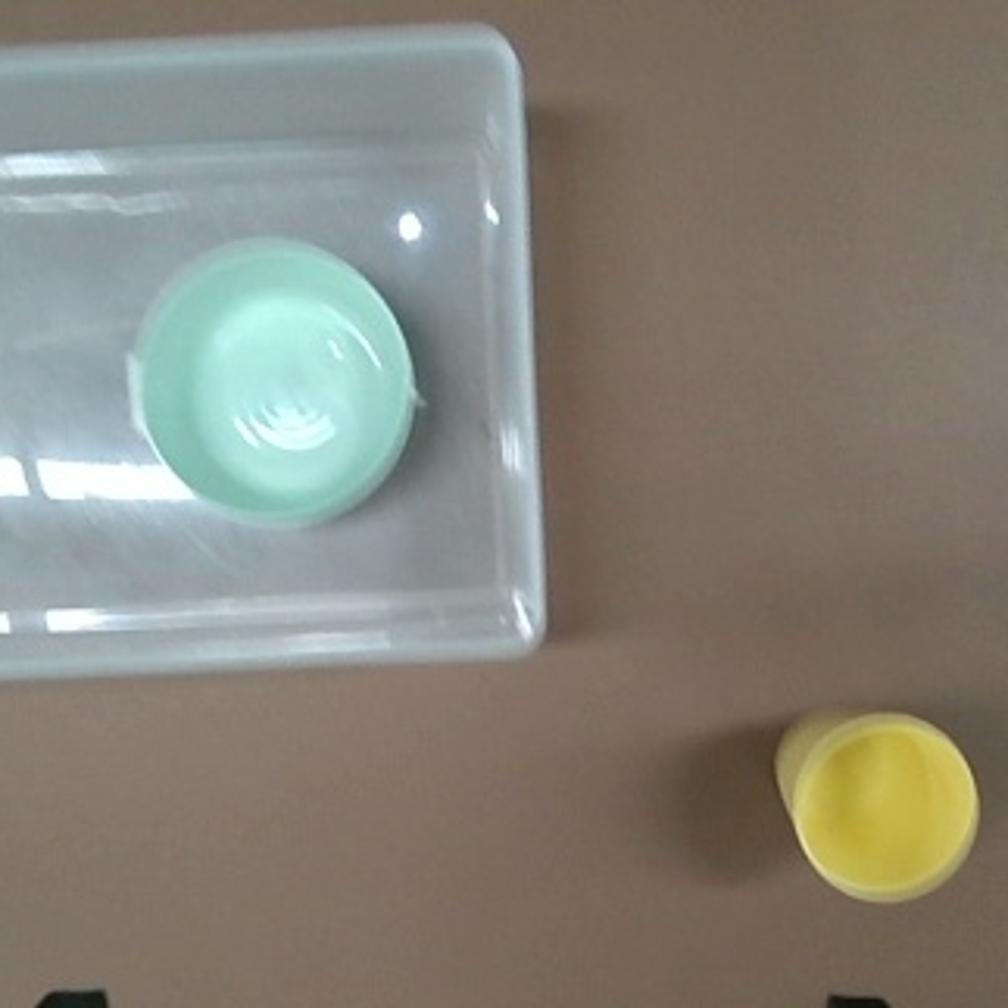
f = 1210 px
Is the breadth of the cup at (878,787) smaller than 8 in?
yes
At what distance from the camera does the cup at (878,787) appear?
~54.2 cm
